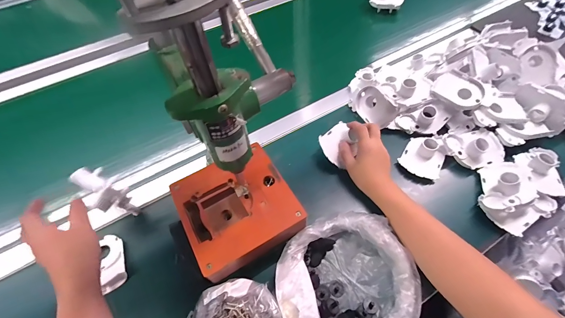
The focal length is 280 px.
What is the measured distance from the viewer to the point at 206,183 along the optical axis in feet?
1.34

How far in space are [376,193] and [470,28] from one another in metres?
0.57

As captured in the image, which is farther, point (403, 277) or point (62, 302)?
point (403, 277)

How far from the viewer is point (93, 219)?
42.1cm

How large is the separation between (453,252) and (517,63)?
411mm

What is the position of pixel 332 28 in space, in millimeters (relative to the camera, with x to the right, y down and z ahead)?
(159, -412, 864)

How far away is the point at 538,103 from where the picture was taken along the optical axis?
0.47 m

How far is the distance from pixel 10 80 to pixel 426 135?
109.9cm

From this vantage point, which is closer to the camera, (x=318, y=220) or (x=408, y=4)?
(x=318, y=220)

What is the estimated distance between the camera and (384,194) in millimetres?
422

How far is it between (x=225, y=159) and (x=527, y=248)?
58.8 centimetres

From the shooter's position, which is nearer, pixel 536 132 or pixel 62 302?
pixel 62 302

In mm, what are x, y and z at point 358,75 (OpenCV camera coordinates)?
(167, -180, 592)

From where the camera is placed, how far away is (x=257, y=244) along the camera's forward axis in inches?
14.51

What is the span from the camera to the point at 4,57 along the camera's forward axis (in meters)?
1.34

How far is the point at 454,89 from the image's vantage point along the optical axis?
0.50 m

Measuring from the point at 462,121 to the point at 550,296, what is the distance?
388 mm

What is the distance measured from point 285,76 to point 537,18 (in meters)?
0.79

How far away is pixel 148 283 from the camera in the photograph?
40.8 cm

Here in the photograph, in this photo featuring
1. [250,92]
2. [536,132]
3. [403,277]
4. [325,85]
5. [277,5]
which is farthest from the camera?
[325,85]

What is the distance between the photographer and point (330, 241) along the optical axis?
1.349 ft

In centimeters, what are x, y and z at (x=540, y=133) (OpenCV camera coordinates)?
(45.1, -4.4, 46.8)

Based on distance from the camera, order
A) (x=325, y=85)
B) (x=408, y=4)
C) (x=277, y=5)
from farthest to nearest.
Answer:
(x=325, y=85) → (x=277, y=5) → (x=408, y=4)
